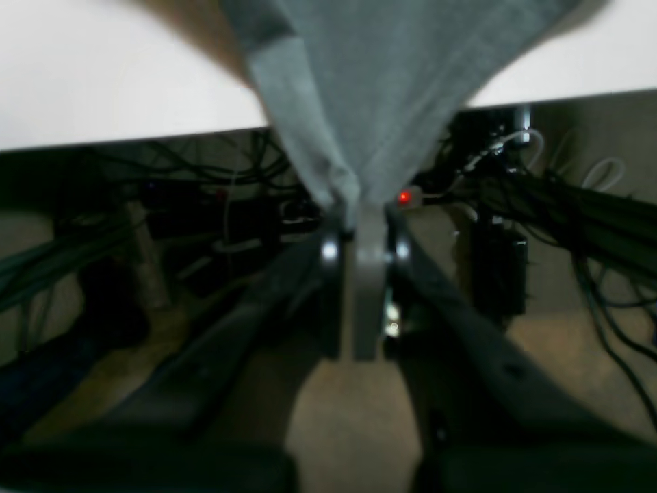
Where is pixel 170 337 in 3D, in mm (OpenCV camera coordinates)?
(-402, 234, 979)

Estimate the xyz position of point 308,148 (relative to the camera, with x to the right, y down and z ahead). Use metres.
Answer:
(-0.006, -0.031, 0.119)

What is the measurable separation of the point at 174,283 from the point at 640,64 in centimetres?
96.9

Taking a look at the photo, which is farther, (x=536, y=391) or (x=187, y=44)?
(x=187, y=44)

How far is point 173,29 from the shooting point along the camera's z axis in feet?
0.424

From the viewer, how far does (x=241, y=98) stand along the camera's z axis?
134mm

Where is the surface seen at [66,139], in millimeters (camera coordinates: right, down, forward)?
(-96, -40, 144)

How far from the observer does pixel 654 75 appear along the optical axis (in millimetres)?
115

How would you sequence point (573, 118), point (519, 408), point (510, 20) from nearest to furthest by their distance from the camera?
point (519, 408) < point (510, 20) < point (573, 118)

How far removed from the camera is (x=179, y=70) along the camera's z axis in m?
0.133

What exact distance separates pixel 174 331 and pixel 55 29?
936mm

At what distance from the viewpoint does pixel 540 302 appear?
893mm

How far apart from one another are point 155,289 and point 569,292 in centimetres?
100.3

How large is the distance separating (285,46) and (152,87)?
0.052m

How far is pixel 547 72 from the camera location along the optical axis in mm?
120

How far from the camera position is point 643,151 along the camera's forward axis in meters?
0.814

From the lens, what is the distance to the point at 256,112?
134 millimetres

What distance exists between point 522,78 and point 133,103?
5.33 inches

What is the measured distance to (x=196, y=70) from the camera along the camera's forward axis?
132 millimetres

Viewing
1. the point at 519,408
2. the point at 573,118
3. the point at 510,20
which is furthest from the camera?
the point at 573,118

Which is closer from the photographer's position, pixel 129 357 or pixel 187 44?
pixel 187 44

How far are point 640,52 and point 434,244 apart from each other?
81.7 cm
